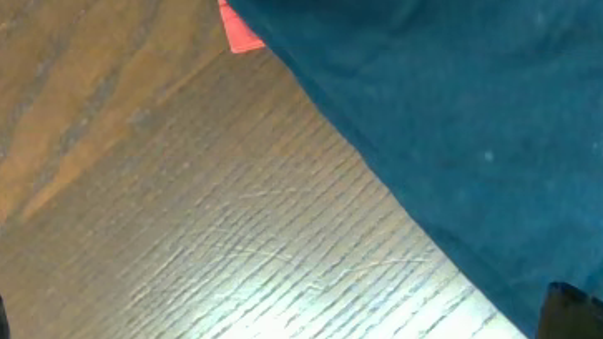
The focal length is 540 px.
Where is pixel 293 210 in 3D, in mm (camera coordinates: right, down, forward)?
(-4, 16, 222)

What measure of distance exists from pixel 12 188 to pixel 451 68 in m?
0.184

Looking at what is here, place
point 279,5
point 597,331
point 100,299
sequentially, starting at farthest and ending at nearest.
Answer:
point 100,299
point 279,5
point 597,331

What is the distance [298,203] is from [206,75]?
6.3cm

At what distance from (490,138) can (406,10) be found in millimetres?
60

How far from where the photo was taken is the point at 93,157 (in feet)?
0.707

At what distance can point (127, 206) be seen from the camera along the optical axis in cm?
22.0

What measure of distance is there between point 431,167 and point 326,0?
0.077 metres

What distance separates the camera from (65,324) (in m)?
0.229

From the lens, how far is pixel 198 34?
208 mm

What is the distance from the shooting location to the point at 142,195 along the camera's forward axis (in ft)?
0.719

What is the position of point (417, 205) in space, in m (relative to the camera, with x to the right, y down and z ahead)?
(0.046, 0.014, 0.222)

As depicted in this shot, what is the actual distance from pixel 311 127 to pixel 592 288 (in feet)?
0.434

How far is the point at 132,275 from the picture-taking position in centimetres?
22.5

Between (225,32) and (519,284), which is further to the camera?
(519,284)

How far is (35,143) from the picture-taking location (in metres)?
0.214

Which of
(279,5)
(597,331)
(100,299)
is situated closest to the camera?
(597,331)

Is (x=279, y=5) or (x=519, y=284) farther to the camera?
(x=519, y=284)

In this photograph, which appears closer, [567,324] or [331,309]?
[567,324]

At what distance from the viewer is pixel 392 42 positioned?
207 millimetres

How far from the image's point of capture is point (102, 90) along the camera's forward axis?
211mm

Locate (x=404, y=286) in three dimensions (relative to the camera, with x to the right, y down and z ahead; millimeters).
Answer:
(42, 48, 230)
